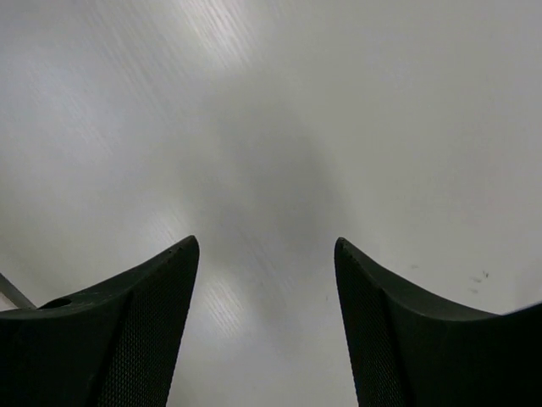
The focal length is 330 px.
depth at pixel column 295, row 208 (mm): 310
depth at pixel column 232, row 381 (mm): 376
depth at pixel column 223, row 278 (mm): 327
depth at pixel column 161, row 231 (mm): 302
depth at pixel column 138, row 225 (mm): 298
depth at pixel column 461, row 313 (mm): 68
